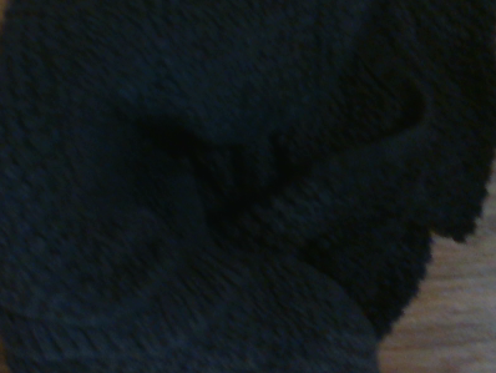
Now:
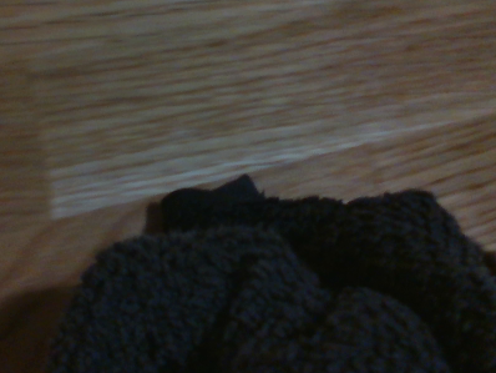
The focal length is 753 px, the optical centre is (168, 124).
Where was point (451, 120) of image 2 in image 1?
out of view
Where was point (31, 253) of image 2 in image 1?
out of view
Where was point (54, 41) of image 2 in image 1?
out of view
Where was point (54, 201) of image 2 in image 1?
out of view
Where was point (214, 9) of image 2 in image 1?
out of view
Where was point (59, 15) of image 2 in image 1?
out of view
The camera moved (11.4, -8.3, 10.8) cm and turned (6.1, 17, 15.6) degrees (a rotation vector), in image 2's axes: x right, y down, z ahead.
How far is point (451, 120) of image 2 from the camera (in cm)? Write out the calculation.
Same point in image 1: out of view, so can't triangulate
Estimated depth ≈ 23.5 cm
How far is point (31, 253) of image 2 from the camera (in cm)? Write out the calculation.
Same point in image 1: out of view, so can't triangulate
Estimated depth ≈ 20.1 cm
